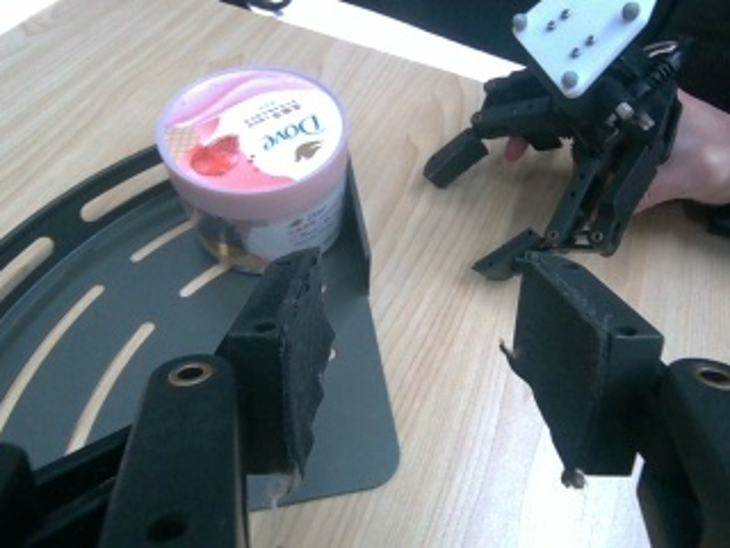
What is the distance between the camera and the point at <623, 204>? Somewhere near 24.5 cm.
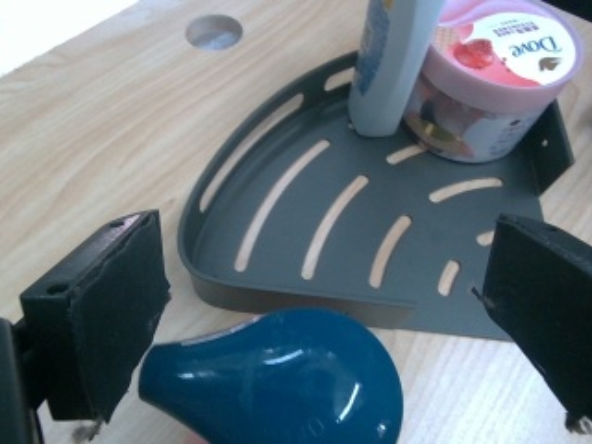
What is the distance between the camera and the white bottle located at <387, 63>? Somewhere near 23.3 cm.
